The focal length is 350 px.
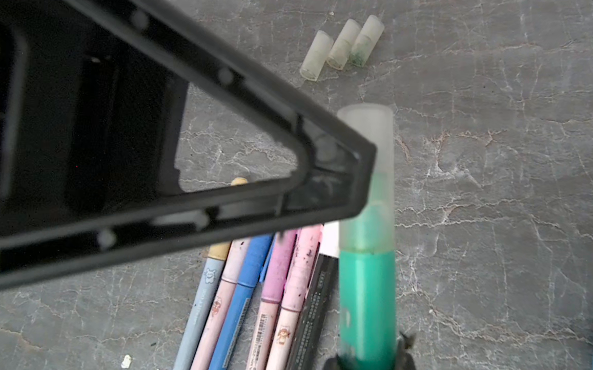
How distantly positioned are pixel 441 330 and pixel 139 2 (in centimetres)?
19.8

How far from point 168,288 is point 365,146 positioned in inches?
10.08

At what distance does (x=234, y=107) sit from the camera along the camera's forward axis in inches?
2.94

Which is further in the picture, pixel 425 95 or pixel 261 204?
pixel 425 95

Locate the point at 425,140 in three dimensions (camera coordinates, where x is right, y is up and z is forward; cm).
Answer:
(9.1, 2.9, 22.9)

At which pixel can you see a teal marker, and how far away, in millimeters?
[368,291], 84 millimeters

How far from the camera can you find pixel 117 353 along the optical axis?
0.968ft

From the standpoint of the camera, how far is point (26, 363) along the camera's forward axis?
1.095 ft

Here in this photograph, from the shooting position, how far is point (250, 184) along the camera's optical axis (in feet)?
0.256

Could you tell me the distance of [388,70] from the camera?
26.0 cm

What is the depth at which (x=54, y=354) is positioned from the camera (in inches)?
12.75

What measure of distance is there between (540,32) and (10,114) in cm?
27.3

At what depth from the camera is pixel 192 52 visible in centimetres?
7.5

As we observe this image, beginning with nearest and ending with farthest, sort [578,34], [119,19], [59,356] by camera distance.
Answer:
1. [119,19]
2. [578,34]
3. [59,356]

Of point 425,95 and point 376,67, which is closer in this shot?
point 425,95

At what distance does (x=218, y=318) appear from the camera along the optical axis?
0.250 m

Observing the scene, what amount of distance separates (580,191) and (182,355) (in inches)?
10.73

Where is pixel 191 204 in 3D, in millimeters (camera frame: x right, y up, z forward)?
(-20, -4, 77)
